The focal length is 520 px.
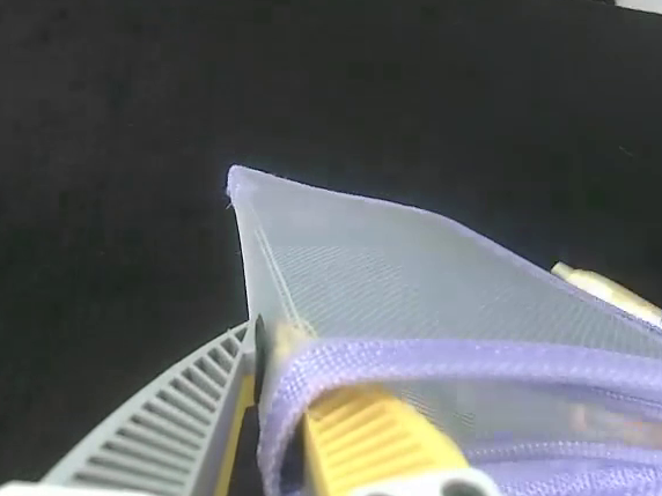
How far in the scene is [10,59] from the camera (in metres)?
0.353

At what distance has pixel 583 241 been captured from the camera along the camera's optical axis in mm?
378

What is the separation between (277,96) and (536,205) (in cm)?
20.3

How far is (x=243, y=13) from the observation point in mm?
400

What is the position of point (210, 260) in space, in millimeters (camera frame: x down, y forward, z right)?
(8, 327, -76)

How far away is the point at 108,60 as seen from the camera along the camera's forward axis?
0.366 metres

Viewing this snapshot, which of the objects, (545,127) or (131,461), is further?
(545,127)

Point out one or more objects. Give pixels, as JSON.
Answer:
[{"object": "pouch", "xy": [420, 282]}]

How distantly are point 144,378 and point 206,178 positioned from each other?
0.436 feet

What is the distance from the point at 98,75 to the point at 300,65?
5.56 inches

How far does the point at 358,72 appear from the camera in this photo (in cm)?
39.4

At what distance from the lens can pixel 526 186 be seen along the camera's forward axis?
383 mm

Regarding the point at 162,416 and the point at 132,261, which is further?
the point at 132,261

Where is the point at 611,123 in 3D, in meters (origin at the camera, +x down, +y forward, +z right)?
(-0.095, 0.399, 0.212)

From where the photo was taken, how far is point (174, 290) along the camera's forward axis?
316 millimetres

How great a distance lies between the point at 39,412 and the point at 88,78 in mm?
220

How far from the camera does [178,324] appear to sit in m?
0.309
